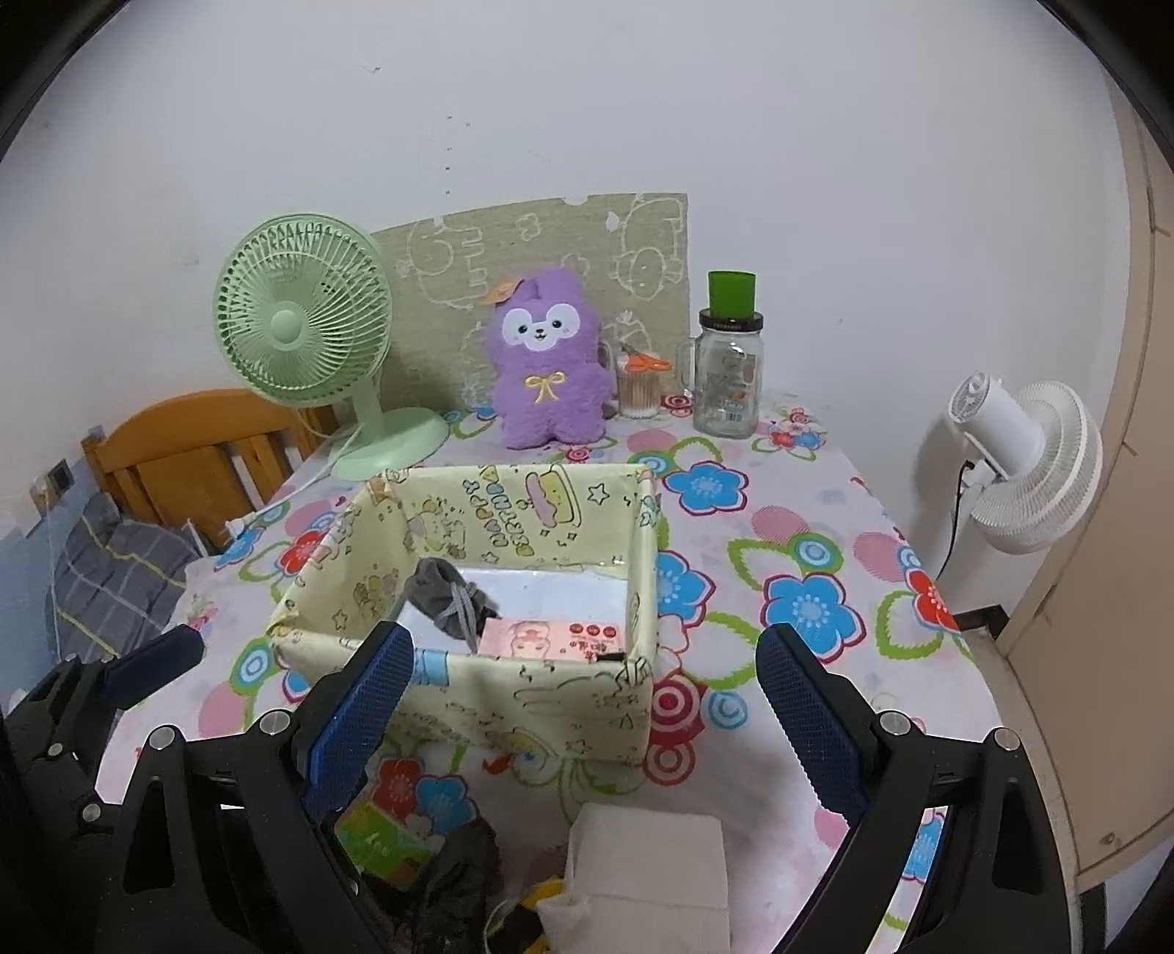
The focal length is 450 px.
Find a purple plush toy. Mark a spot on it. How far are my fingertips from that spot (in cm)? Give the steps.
Where the fingertips would meet: at (587, 627), depth ≈ 12.9 cm
Purple plush toy: at (552, 389), depth ≈ 49.2 cm
Forward = object depth - fingertip depth = 49.2 - 12.9 = 36.3 cm
Right of the fingertips ≈ -3.6 cm
Down from the fingertips ≈ -16.3 cm
Straight-line distance = √(forward² + right² + down²) = √(36.3² + (-3.6)² + (-16.3)²) = 40.0 cm
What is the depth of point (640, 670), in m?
0.166
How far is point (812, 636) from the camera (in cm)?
27.4
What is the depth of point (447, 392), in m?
0.639
